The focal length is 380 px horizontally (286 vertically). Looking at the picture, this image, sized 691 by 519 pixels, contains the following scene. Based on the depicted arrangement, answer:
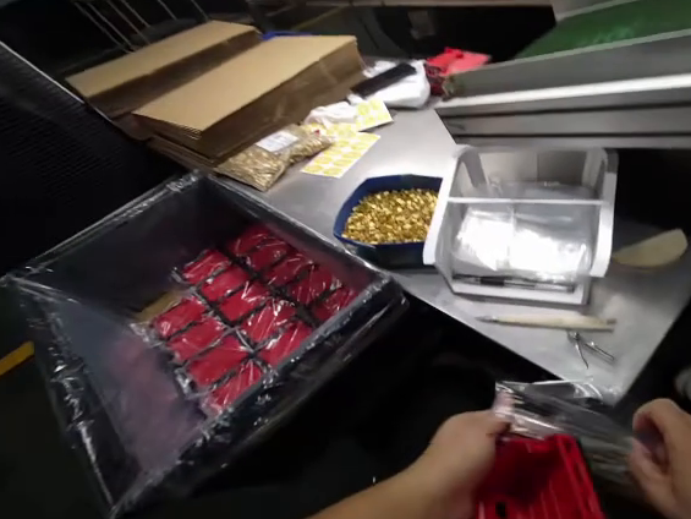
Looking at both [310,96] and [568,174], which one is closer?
[568,174]

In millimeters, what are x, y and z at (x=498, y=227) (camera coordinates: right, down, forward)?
(202, -55, 473)

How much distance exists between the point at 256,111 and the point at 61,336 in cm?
61.5

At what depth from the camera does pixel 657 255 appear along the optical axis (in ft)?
1.270

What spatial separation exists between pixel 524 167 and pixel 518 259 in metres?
0.194

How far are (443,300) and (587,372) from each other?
0.200 m

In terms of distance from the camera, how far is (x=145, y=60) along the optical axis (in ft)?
4.001

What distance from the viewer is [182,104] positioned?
918mm

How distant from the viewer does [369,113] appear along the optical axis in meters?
0.817

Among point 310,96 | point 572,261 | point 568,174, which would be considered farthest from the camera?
point 310,96

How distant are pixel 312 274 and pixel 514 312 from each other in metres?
0.381

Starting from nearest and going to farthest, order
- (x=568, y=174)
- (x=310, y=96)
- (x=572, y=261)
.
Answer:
1. (x=572, y=261)
2. (x=568, y=174)
3. (x=310, y=96)

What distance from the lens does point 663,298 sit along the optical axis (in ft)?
1.247

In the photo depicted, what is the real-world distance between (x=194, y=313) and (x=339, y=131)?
22.15 inches

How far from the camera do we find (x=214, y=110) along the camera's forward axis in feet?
2.703

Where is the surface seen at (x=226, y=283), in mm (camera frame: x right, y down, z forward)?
(-215, 55, 799)

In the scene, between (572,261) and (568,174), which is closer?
(572,261)

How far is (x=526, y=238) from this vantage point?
0.456m

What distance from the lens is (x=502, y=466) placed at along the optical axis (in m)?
0.307

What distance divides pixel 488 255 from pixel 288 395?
0.304 metres

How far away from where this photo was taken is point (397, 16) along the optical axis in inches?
40.56

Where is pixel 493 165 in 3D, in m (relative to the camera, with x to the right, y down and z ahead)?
(0.220, -0.187, 0.520)
